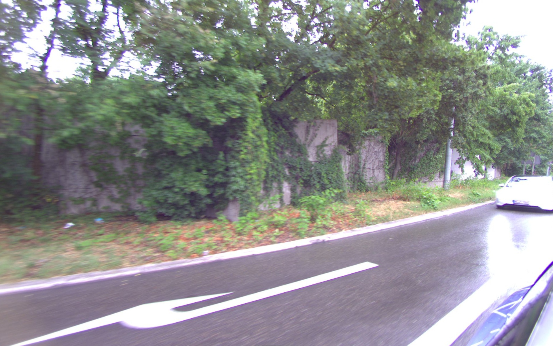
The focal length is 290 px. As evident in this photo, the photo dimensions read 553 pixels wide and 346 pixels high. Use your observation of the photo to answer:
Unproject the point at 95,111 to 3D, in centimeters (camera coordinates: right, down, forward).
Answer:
(-309, -97, 497)

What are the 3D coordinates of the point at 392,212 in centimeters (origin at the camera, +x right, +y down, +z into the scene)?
(385, 133, 916)

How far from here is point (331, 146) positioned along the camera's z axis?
10.9 metres

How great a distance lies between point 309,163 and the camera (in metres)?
10.6

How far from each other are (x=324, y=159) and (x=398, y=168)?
8.18 metres

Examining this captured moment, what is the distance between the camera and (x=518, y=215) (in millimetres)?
9999

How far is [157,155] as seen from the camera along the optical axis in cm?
839

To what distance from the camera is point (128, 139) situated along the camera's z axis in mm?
8555

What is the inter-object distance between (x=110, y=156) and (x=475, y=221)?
36.7 ft

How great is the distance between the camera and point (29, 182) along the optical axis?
682 centimetres

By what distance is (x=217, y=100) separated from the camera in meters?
6.12

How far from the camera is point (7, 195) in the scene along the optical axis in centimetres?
651

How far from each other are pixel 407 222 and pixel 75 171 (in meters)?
9.53

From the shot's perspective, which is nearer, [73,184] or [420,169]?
[73,184]

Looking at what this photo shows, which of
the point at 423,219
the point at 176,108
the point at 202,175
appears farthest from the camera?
the point at 423,219

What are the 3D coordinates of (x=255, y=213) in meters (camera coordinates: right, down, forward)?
(-0.52, 1.26, 8.55)

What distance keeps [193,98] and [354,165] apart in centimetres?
1036

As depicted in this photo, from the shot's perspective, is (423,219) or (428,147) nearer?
(423,219)

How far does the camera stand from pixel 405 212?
9.53 meters

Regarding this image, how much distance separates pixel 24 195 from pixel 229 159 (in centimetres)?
552

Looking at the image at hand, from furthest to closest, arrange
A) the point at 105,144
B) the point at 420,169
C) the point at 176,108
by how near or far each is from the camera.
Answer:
the point at 420,169
the point at 105,144
the point at 176,108

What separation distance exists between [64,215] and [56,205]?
60 cm

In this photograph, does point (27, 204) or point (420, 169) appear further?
point (420, 169)
